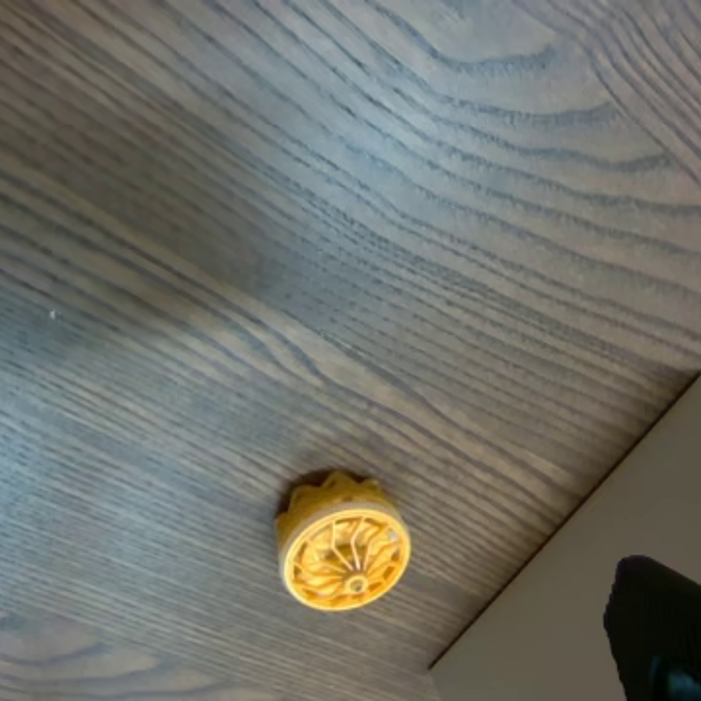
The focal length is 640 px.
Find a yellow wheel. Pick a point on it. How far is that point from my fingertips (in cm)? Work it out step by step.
Where the fingertips would meet: at (298, 576), depth ≈ 9.5 cm
Yellow wheel: at (343, 538), depth ≈ 23.8 cm
Forward = object depth - fingertip depth = 23.8 - 9.5 = 14.3 cm
Right of the fingertips ≈ 1.6 cm
Down from the fingertips ≈ 3.6 cm
Straight-line distance = sqrt(forward^2 + right^2 + down^2) = sqrt(14.3^2 + 1.6^2 + 3.6^2) = 14.8 cm
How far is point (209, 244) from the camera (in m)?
0.207
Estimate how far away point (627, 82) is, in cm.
21.2
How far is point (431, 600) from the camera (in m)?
0.293
